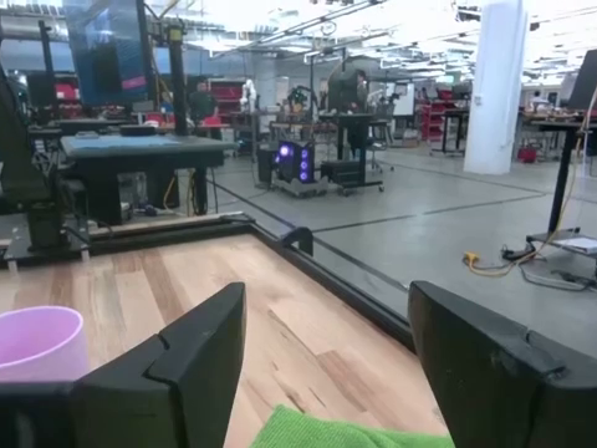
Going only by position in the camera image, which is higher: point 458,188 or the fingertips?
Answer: point 458,188
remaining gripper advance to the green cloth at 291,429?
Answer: 9.9 centimetres
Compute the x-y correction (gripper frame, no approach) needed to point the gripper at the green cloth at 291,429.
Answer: 0.8 centimetres to the left and 15.7 centimetres down
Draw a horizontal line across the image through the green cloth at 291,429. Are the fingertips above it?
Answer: yes
